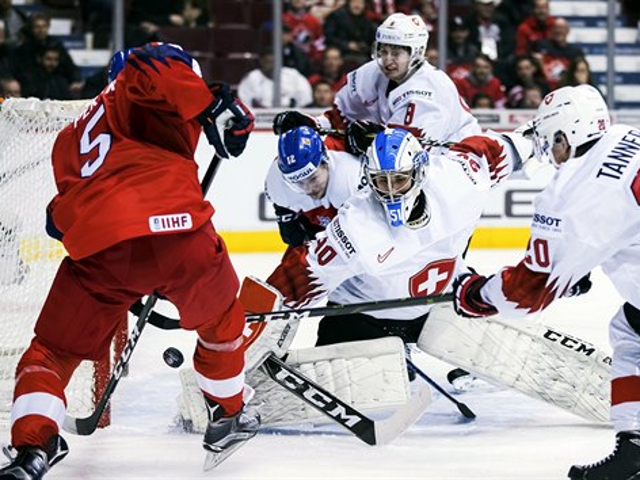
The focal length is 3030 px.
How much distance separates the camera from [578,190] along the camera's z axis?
249 inches

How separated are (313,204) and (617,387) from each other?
2.28 meters

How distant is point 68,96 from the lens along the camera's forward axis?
14351 mm

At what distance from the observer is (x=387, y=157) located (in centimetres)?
758

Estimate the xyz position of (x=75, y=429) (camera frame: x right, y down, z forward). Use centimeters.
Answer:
(-63, 49, 779)

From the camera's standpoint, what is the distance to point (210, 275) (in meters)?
6.77

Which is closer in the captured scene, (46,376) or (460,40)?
(46,376)

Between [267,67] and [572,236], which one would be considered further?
[267,67]

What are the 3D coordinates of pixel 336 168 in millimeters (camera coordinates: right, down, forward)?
(48, -202, 8609)

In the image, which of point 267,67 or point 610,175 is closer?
point 610,175

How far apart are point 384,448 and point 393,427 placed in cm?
7

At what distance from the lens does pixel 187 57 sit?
6.65 m

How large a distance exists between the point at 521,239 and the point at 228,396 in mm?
8015

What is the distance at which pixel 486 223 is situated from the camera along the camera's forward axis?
1511cm

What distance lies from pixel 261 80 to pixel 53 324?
8.15 m

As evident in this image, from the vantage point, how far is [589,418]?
27.5 ft

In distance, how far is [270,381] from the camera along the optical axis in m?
8.22

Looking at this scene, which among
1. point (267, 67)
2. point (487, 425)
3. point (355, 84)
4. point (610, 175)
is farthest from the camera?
point (267, 67)

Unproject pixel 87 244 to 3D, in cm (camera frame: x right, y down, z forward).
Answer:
(-50, 1, 656)

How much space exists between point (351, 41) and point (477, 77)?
2.32 feet

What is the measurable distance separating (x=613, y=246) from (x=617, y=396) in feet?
2.07

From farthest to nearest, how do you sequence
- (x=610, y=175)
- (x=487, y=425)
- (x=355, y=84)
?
(x=355, y=84)
(x=487, y=425)
(x=610, y=175)

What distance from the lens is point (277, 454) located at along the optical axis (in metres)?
7.78
